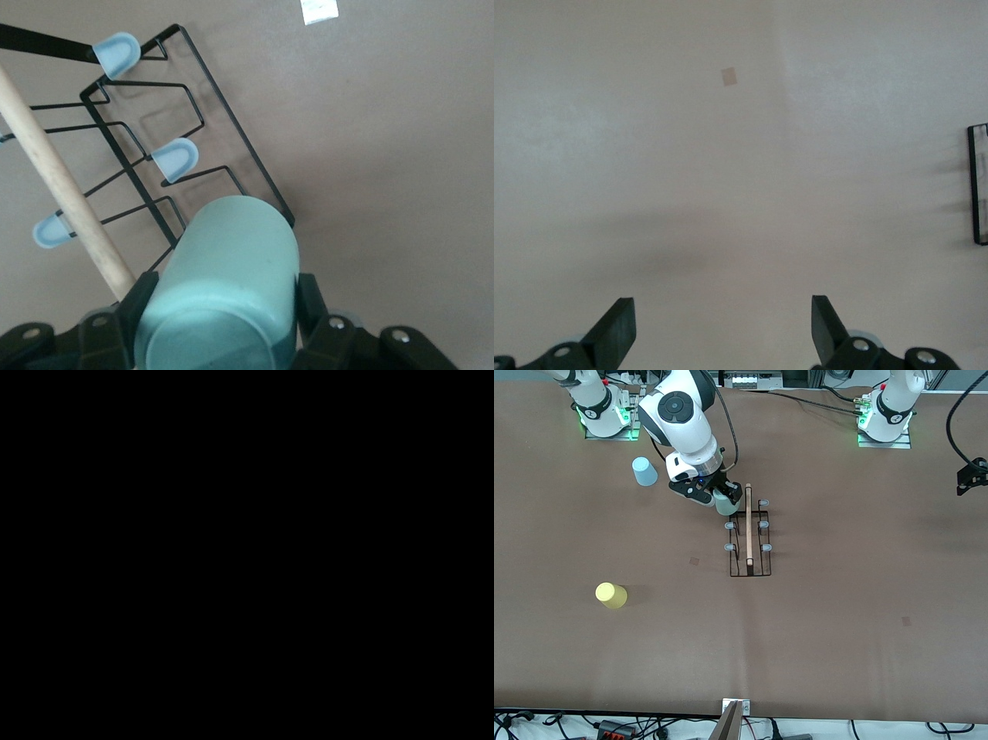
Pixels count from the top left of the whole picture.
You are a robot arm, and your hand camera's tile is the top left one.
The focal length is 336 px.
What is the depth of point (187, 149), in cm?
20.6
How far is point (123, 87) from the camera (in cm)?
34.2
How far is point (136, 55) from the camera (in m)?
0.187
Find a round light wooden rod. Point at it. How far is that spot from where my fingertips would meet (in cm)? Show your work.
Where the fingertips would meet: at (230, 288), depth: about 16.4 cm
Round light wooden rod: at (56, 181), depth: about 15.1 cm
Ahead = object depth - fingertip depth = 15.1 - 16.4 = -1.3 cm
Right of the fingertips: about -7.8 cm
Down from the fingertips: about -5.3 cm
Total distance = sqrt(ahead^2 + right^2 + down^2) = sqrt((-1.3)^2 + (-7.8)^2 + (-5.3)^2) = 9.5 cm
